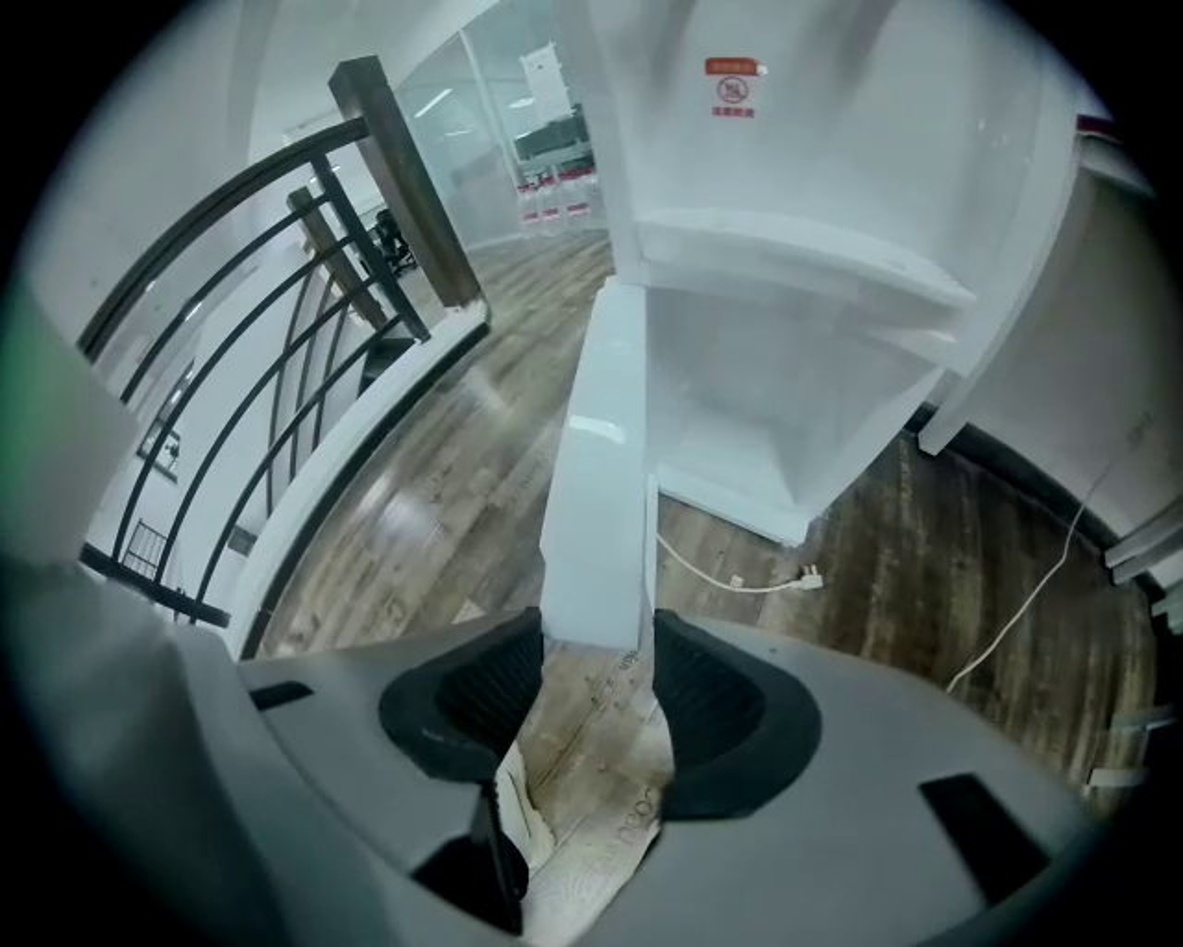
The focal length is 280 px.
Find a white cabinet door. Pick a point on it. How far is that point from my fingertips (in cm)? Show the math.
Where the fingertips would meet: at (583, 603), depth ≈ 10.7 cm
White cabinet door: at (601, 463), depth ≈ 12.6 cm
Ahead = object depth − fingertip depth = 12.6 − 10.7 = 1.9 cm
Right of the fingertips ≈ 0.7 cm
Down from the fingertips ≈ -5.7 cm
Total distance = √(ahead² + right² + down²) = √(1.9² + 0.7² + (-5.7)²) = 6.0 cm
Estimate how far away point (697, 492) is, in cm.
48.1
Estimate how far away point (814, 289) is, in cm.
12.5
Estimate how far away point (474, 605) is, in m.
0.495
